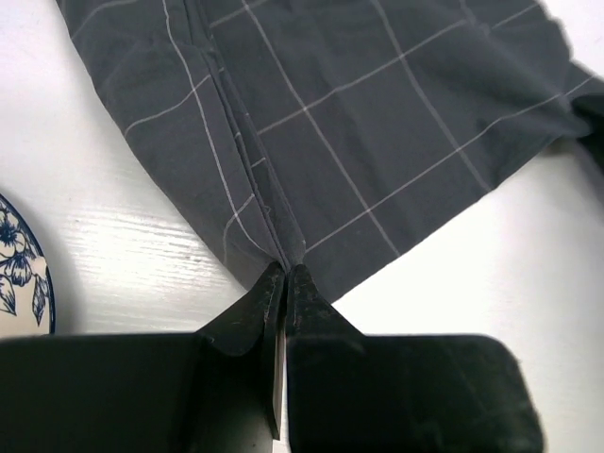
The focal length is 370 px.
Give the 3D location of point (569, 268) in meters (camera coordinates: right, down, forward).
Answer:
(0.217, 0.030, 0.300)

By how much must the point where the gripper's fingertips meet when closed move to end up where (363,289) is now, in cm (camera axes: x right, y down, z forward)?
(4.7, 2.4, 11.0)

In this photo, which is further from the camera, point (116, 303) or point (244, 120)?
point (244, 120)

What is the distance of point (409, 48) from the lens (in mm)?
303

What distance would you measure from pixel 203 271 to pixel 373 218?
125mm

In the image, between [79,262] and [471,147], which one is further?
[471,147]

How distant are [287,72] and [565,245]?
0.267 meters

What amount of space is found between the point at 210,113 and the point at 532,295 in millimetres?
275

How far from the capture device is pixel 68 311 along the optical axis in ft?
0.720

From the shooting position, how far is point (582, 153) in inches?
12.87

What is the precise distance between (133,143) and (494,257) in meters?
0.272

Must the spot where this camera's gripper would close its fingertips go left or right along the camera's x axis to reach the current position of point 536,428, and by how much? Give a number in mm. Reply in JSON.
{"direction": "right", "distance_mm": 25}

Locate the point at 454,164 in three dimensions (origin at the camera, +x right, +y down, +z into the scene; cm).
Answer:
(11.9, -5.3, 29.1)

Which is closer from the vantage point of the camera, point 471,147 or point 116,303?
point 116,303

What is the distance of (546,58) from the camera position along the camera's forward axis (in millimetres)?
337

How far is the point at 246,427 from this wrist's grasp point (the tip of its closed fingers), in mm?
86

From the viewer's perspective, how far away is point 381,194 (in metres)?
0.275

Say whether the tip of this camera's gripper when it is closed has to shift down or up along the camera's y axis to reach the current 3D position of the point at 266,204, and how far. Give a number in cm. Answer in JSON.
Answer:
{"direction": "up", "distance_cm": 3.4}

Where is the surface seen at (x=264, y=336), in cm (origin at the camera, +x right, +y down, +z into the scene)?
(-0.9, 2.3, 8.2)

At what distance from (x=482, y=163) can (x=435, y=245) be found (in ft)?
0.269

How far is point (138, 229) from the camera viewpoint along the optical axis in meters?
0.237

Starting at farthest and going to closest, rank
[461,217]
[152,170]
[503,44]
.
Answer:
[503,44] → [461,217] → [152,170]

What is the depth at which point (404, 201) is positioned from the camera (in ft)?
0.908

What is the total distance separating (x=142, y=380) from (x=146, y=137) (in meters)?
0.227

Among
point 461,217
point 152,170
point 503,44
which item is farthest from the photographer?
point 503,44

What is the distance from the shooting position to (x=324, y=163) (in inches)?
10.71

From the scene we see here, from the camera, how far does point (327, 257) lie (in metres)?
0.257
